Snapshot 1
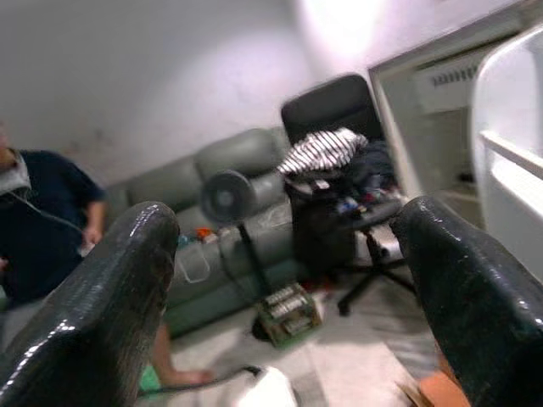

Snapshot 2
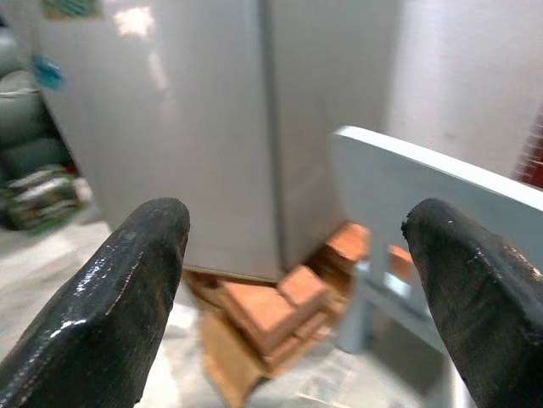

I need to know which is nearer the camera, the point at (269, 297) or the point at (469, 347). The point at (469, 347).
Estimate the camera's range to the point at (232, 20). ~17.8 inches.
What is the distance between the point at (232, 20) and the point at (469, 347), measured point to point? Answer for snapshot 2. ~18.7 inches.
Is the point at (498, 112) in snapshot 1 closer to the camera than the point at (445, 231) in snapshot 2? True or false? False.
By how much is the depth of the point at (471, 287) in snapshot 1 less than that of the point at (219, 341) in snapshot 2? 31.7 inches.
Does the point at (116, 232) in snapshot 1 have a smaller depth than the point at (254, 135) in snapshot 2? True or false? True.
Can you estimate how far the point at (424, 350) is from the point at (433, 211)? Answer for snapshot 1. ~50.5 inches.
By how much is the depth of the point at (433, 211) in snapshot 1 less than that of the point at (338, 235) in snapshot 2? 31.9 inches.
